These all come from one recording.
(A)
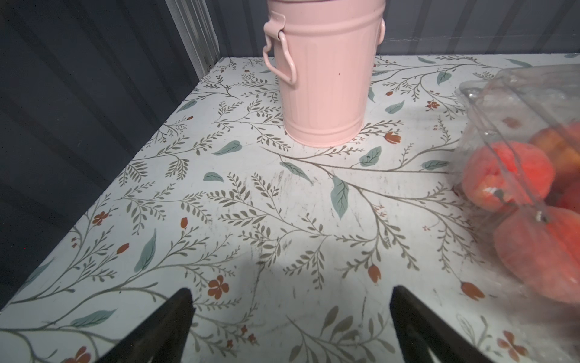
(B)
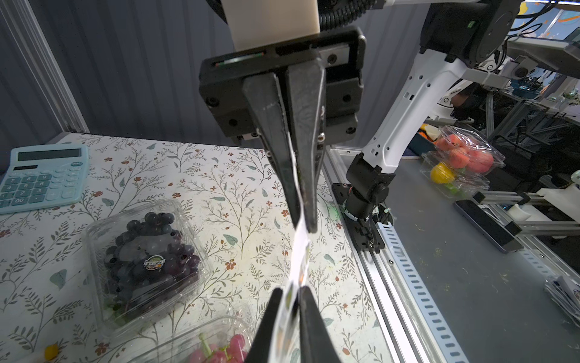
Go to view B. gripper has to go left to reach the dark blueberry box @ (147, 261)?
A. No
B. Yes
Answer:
B.
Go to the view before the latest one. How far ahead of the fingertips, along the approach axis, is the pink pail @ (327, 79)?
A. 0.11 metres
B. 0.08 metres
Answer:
A.
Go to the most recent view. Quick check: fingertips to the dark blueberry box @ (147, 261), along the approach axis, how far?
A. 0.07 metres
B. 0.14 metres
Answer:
B.
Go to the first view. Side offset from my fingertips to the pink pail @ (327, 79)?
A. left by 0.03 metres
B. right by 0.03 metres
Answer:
B.
